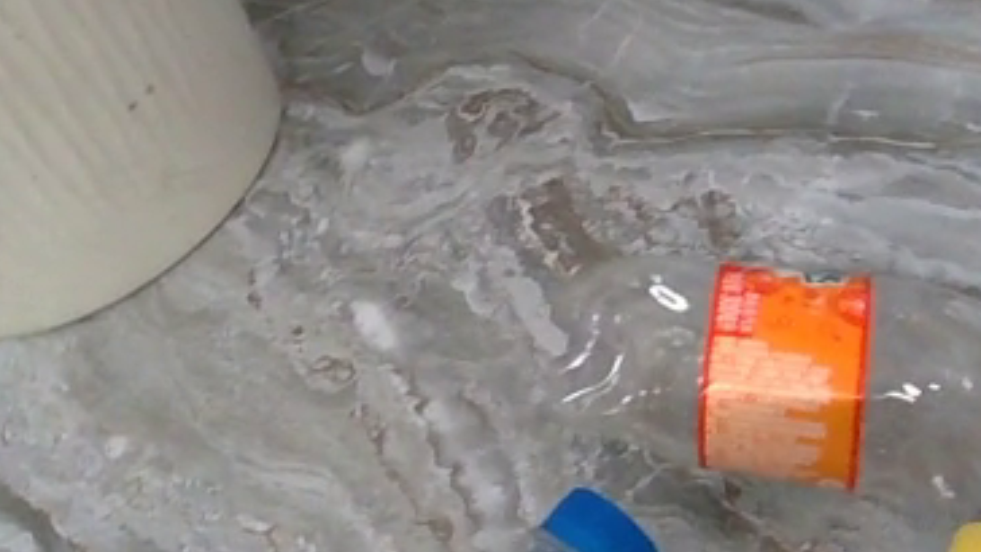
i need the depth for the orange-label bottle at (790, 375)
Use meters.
roughly 0.274 meters

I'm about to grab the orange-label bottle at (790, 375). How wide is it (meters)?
roughly 0.041 meters

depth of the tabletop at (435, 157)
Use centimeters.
roughly 47.7 centimeters

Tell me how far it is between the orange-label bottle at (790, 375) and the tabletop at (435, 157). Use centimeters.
roughly 23.0 centimeters

